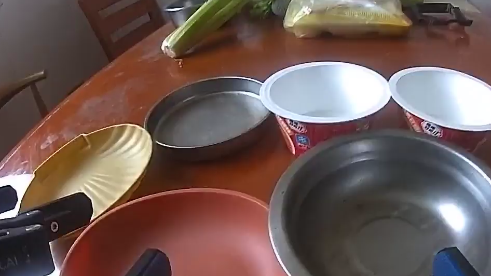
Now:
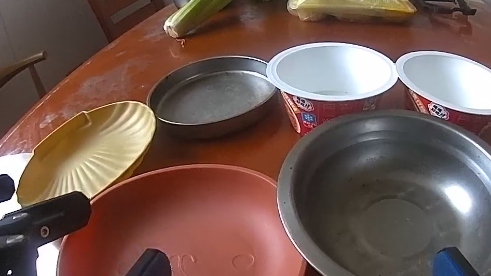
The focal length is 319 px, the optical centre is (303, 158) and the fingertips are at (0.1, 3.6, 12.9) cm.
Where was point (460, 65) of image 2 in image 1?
[454, 80]
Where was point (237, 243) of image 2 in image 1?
[231, 266]
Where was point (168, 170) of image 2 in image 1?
[164, 195]
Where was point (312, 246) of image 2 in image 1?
[303, 270]
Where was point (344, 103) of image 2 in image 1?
[337, 124]
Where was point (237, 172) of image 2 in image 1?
[230, 196]
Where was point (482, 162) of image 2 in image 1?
[475, 180]
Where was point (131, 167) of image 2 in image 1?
[129, 190]
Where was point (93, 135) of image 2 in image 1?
[92, 158]
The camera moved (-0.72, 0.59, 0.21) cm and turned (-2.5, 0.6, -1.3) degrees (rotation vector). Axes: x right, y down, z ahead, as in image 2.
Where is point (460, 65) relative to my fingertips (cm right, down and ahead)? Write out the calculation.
Same point in image 1: (454, 80)
Lens distortion: too large to triangulate
Estimated depth: about 27.4 cm
Right of the camera: about 15.3 cm
Down from the camera: about -9.1 cm
Offset = (right, down, depth) - fingertips = (15.3, -9.1, 27.4) - (0.1, 3.6, 12.9) = (15.2, -12.7, 14.5) cm
If I closed now, would that point be between the fingertips? no
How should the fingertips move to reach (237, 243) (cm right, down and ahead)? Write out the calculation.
Same point in image 1: (231, 266)
Lens distortion: too large to triangulate
Estimated depth: about 18.7 cm
Right of the camera: about -4.1 cm
Down from the camera: about 5.2 cm
Offset = (right, down, depth) - fingertips = (-4.1, 5.2, 18.7) - (0.1, 3.6, 12.9) = (-4.2, 1.6, 5.8) cm
If I closed now, would that point be between the fingertips? no
